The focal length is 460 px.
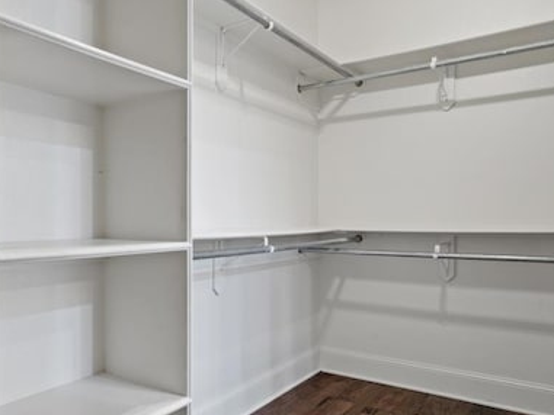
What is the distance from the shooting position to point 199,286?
7.12ft

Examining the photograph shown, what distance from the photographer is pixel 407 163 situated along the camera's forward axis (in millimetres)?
2928

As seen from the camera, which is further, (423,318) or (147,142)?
(423,318)

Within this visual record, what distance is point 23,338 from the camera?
1164 millimetres

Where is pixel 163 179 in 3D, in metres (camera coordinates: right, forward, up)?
(-0.32, 1.26, 0.08)

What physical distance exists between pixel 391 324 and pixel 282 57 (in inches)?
70.5

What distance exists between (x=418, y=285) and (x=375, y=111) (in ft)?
3.77

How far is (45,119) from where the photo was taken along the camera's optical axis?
123 cm

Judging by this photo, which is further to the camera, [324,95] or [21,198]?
[324,95]

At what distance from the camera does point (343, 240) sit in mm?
3041

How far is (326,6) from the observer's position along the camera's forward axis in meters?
3.17

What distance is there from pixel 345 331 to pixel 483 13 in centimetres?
210

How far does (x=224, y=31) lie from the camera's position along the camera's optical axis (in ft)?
7.60

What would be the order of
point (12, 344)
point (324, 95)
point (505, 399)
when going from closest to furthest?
point (12, 344) → point (505, 399) → point (324, 95)

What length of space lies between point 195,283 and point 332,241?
1070 mm

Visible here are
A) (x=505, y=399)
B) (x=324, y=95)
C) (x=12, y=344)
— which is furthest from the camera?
(x=324, y=95)

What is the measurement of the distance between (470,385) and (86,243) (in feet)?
7.90

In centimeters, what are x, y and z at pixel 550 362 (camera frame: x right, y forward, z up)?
(146, 253, -83)

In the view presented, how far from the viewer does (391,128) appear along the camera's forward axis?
2985 millimetres

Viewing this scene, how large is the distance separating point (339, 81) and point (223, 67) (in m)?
0.85

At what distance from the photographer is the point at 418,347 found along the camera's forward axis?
113 inches

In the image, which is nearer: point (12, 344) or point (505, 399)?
point (12, 344)

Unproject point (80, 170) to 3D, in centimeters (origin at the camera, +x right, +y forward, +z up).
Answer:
(-58, 132, 11)
